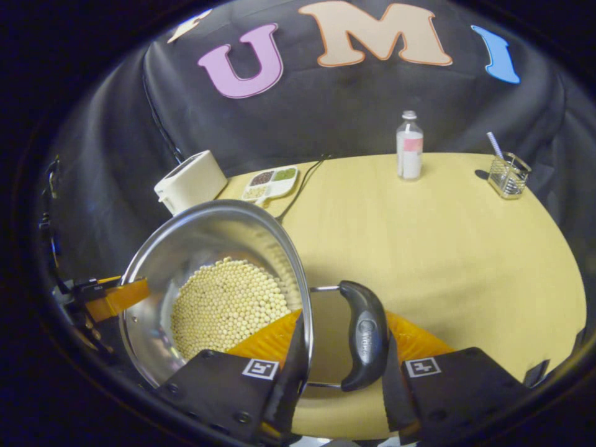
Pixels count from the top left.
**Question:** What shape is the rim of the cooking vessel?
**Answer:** The rim is round.

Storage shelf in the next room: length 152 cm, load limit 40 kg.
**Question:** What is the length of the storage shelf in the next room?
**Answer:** 152 cm

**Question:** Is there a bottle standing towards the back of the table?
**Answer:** Yes, a bottle is standing there.

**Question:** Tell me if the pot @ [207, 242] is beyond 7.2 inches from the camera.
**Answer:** yep

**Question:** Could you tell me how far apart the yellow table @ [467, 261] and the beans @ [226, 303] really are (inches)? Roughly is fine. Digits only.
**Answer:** 14

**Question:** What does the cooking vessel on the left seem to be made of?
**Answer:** Shiny metal

